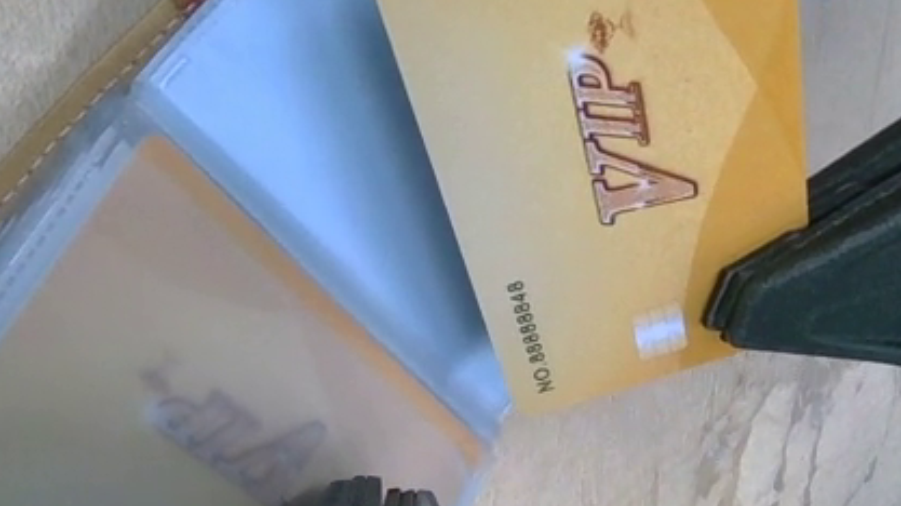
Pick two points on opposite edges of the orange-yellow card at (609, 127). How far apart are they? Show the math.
Actual span ≈ 5.4 cm
Edge pixels: (441, 184), (797, 65)
Span in pixels = √((797 − 441)² + (184 − 65)²) = 375 px
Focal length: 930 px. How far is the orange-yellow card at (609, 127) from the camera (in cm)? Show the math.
Distance from the camera = focal length × actual span ÷ span in pixels = 930 × 5.4 ÷ 375 = 13.4 cm
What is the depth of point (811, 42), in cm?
25.0
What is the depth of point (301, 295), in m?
0.15
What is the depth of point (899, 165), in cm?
14.5
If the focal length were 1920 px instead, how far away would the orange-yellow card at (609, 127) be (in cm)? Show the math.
Distance from the camera = focal length × actual span ÷ span in pixels = 1920 × 5.4 ÷ 375 = 27.6 cm
